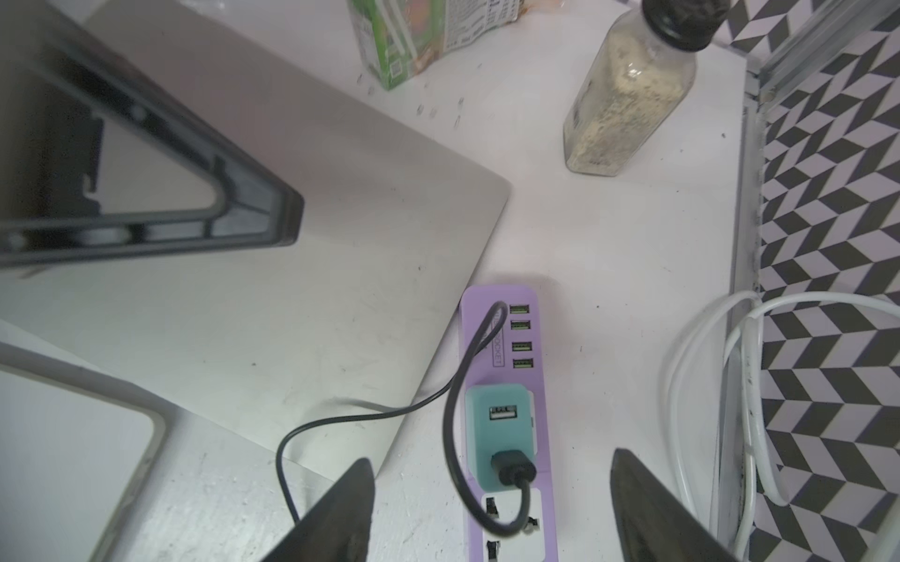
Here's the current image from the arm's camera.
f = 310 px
Measured from the fingertips, the purple power strip seen at (476, 375) is 9.6 centimeters away.
Measured against the claw, the teal charger seen at (499, 430) lies right.
Measured along the approach axis, the fingertips are short of the teal charger seen at (499, 430) by 5.3 centimeters.
